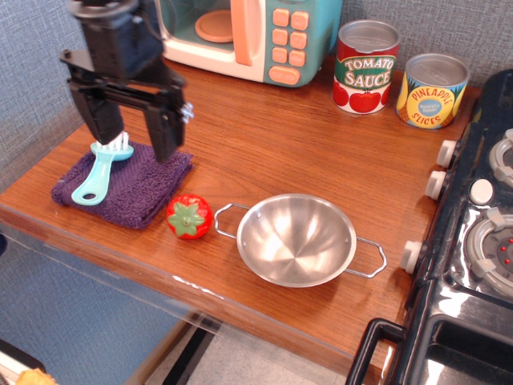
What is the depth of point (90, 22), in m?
0.286
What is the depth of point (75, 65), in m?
0.334
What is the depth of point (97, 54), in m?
0.313
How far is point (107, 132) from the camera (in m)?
0.375
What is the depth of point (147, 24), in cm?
32.0
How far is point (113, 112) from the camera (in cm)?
37.5
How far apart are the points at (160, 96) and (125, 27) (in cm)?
4.7
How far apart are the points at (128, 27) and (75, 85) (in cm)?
6.7
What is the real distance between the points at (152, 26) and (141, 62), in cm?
2.5
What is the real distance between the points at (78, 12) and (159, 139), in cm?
9.3
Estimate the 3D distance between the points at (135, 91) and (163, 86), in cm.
3.7
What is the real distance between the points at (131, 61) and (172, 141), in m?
0.067
